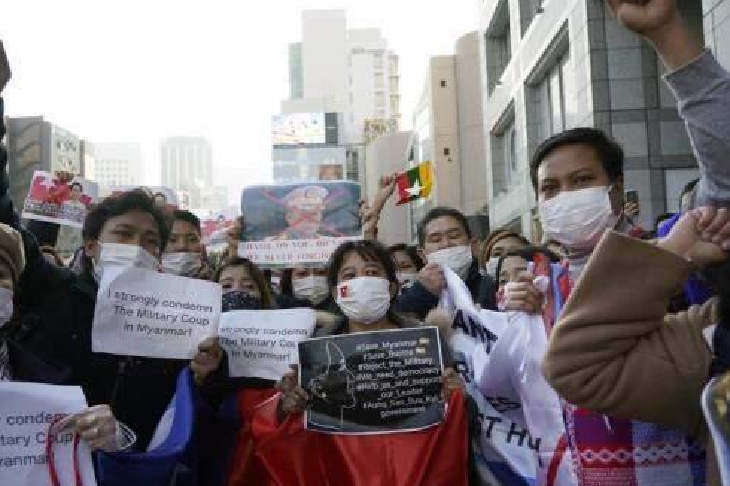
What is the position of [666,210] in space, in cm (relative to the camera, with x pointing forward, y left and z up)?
(1246, -547, 57)

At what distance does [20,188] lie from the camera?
2406 inches

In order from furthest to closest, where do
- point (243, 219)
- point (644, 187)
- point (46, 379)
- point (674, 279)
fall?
point (644, 187)
point (243, 219)
point (46, 379)
point (674, 279)

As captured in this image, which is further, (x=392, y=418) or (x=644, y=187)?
(x=644, y=187)

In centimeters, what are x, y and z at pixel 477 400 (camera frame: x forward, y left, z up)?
(313, -52, -74)

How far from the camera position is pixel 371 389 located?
302 centimetres

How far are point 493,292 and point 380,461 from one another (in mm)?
1972

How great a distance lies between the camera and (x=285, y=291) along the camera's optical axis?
5.41 meters

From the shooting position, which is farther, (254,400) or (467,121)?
(467,121)

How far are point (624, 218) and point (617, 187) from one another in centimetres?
13

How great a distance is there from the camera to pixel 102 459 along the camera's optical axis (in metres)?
2.36

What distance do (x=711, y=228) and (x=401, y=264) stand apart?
12.3 ft

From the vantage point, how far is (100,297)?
2890 mm

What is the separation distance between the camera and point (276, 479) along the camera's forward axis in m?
2.88

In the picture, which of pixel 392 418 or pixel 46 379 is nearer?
pixel 46 379

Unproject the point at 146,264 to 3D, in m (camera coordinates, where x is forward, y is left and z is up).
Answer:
(3.28, 1.09, -0.11)

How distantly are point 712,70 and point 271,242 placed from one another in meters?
3.57

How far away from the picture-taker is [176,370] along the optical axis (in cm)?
316

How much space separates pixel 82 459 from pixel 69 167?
7085 cm

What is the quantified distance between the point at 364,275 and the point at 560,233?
1.34 meters

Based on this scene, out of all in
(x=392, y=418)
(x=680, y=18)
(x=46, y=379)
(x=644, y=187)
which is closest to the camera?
(x=680, y=18)

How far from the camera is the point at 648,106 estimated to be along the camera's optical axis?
13.0 meters

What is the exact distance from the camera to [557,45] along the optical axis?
635 inches
